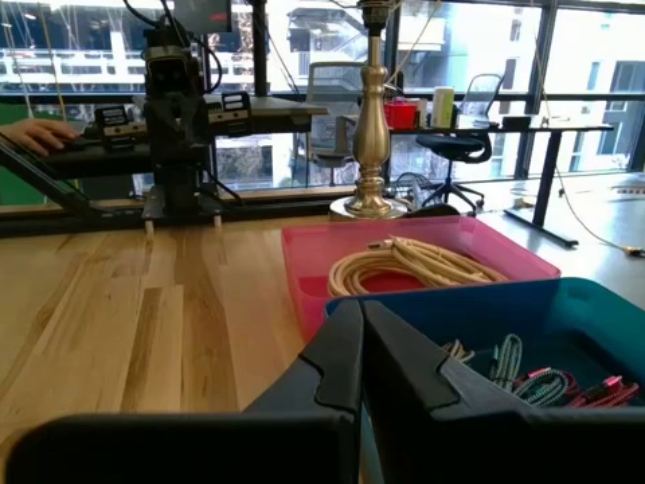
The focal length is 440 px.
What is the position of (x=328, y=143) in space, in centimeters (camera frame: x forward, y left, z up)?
(305.7, -4.3, 68.9)

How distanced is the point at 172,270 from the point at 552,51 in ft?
14.271

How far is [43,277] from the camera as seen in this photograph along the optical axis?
535 millimetres

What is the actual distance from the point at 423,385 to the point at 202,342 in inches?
15.20

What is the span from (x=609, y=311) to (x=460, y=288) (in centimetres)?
13.2

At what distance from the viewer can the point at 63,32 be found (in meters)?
2.869

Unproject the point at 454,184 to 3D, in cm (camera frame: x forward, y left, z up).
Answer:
(361.8, -109.8, 47.3)

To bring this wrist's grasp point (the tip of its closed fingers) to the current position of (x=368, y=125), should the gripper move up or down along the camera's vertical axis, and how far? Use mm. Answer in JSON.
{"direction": "up", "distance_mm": 193}

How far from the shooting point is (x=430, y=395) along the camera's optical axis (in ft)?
0.201

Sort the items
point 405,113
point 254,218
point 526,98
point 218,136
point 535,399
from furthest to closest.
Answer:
point 526,98, point 405,113, point 254,218, point 218,136, point 535,399

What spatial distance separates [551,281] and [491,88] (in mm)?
3361

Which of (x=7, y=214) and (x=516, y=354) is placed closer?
(x=516, y=354)

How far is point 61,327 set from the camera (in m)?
0.437

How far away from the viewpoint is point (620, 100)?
13.844 feet

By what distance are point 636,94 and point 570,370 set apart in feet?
16.582

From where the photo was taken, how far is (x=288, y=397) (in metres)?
0.061

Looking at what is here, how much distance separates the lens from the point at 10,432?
1.017 ft

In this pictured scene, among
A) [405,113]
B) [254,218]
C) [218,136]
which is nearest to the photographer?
[218,136]

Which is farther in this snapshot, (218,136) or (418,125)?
(418,125)

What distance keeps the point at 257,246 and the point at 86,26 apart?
3.047m

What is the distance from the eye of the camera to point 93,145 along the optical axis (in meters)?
0.957

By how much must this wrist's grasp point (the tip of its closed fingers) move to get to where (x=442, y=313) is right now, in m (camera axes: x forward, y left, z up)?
(0.279, -0.096, -0.045)

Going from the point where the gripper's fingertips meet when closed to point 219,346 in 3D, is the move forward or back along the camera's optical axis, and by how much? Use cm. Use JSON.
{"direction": "forward", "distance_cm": 30.4}

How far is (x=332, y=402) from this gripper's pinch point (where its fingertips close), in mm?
51

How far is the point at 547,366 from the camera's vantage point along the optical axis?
0.384m

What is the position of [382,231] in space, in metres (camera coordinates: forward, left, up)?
(0.566, -0.077, 0.013)

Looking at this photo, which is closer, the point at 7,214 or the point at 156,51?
the point at 156,51
